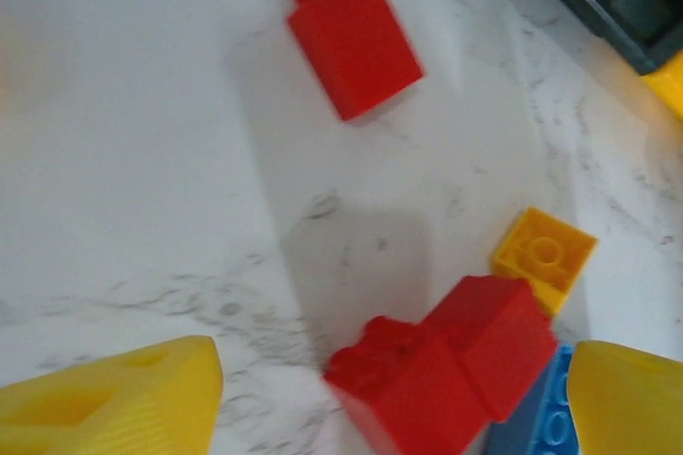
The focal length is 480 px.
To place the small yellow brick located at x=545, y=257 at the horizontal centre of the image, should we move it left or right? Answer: Left
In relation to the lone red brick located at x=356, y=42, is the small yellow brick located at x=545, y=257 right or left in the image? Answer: Right
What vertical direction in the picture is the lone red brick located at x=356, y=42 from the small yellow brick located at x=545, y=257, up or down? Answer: Up
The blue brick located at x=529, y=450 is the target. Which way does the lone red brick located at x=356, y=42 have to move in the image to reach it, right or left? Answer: Right
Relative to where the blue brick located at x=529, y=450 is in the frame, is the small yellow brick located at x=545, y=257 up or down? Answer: Up
